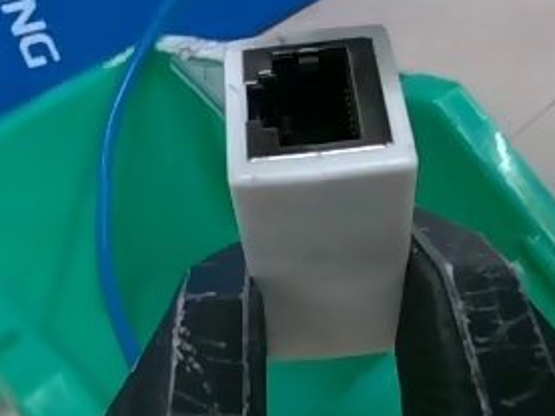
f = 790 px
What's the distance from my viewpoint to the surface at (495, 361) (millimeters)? ~67 mm
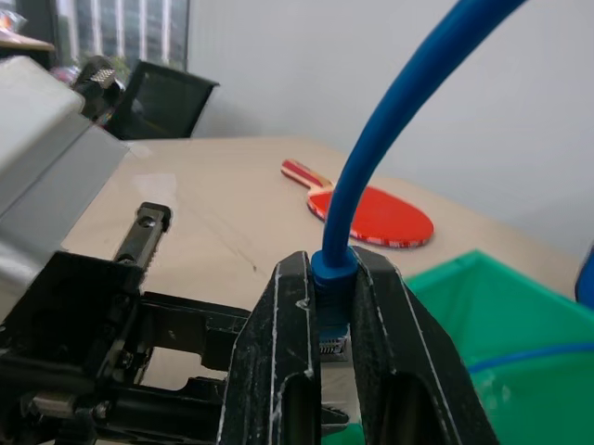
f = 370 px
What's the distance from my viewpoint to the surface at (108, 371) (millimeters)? ~108 mm
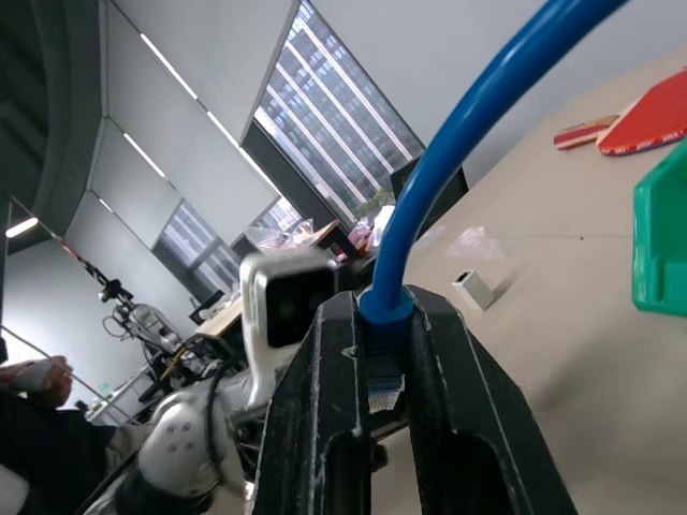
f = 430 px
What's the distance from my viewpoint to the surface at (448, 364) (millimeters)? ~66 mm
